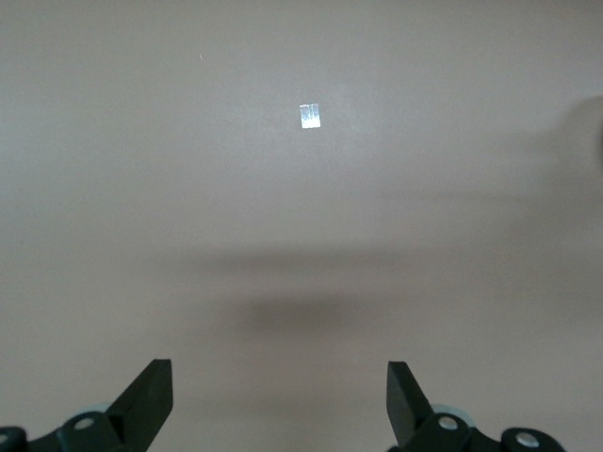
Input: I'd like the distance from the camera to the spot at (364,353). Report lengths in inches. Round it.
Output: I'd say 21 in.
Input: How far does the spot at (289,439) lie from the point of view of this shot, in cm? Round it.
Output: 54 cm.
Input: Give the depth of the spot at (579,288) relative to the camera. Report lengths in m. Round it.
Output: Its depth is about 0.51 m.
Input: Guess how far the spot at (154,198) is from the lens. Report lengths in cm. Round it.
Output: The spot at (154,198) sits about 50 cm away.
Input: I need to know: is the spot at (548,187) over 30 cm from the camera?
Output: yes
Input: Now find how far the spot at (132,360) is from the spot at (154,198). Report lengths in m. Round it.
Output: Roughly 0.24 m.
